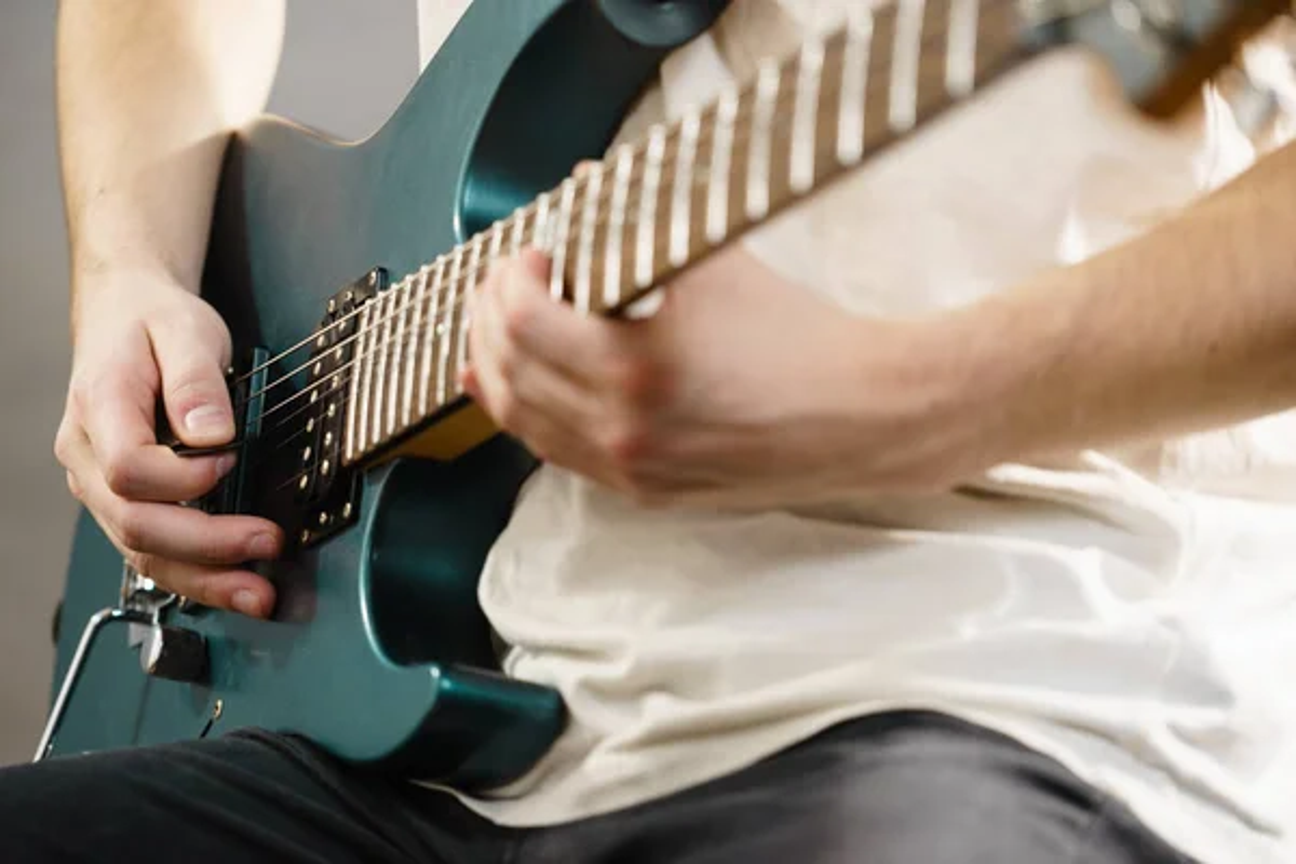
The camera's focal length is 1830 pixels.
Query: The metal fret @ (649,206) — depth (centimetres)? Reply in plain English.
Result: Along the camera's viewing axis, the metal fret @ (649,206) is 55.2 cm out.
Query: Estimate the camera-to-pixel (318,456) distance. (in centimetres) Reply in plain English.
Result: The distance from the camera to pixel (318,456) is 71.6 cm.
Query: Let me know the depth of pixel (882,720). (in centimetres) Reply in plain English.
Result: The distance between the lens and pixel (882,720) is 56.4 cm.
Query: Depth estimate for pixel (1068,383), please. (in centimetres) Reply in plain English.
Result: The z-distance from the camera to pixel (1068,383) is 53.9 cm.
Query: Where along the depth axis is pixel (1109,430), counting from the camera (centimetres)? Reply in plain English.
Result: The z-distance from the camera to pixel (1109,430) is 55.0 cm.
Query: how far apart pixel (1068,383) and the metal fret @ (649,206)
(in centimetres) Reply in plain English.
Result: Pixel (1068,383) and the metal fret @ (649,206) are 13.6 cm apart.
